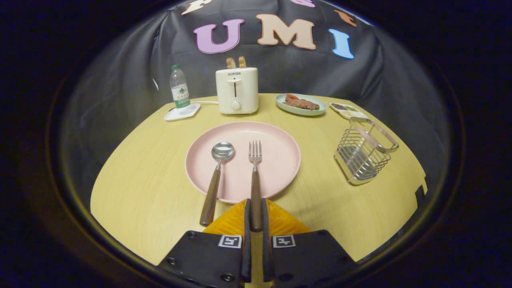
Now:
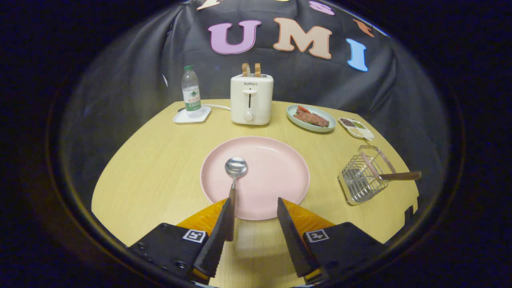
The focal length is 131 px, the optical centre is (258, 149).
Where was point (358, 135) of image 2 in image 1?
[351, 116]
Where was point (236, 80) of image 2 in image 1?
[220, 72]
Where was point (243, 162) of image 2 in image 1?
[230, 145]
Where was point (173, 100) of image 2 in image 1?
[164, 102]
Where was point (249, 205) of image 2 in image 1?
[235, 189]
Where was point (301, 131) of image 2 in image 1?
[291, 117]
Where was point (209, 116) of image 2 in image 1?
[198, 111]
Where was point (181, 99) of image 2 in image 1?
[172, 99]
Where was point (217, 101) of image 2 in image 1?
[207, 98]
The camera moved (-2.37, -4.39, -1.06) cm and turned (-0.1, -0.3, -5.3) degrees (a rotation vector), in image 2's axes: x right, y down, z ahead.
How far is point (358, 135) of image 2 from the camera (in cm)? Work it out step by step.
In image 1: (351, 116)
Lens distortion: too large to triangulate
Depth ~ 41.7 cm
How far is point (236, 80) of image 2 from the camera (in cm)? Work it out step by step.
In image 1: (220, 72)
Lens distortion: too large to triangulate
Depth ~ 31.7 cm
